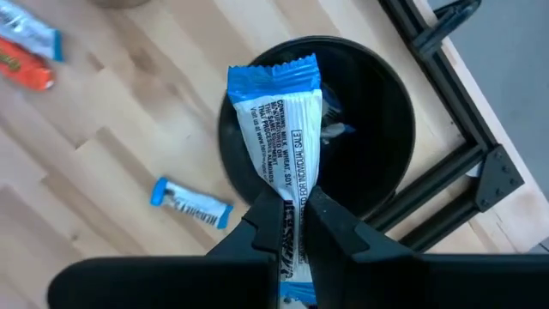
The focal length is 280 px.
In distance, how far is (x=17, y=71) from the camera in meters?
0.274

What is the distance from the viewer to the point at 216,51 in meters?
0.297

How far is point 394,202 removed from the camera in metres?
0.338

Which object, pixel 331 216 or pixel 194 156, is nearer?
pixel 331 216

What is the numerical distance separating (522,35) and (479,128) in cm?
108.8

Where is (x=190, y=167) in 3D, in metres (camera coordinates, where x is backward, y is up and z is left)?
(-0.320, -0.017, 0.095)

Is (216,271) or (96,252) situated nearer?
(216,271)

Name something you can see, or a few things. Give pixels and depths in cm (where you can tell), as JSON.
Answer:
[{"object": "black cup", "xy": [399, 147]}, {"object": "blue-and-white bar", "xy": [276, 130], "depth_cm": 9.6}]

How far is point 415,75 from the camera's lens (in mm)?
316

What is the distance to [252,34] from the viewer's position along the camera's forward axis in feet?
0.970

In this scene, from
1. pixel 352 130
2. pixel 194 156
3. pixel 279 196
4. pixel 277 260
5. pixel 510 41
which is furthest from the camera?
pixel 510 41

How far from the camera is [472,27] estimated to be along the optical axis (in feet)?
3.332

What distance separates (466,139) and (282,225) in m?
0.346

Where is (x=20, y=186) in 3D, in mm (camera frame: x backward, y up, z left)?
(-310, -38, 284)

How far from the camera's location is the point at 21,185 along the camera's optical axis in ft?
1.018

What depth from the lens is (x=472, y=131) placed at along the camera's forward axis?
0.317 m

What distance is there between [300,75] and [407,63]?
0.268 meters

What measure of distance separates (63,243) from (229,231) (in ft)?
0.644
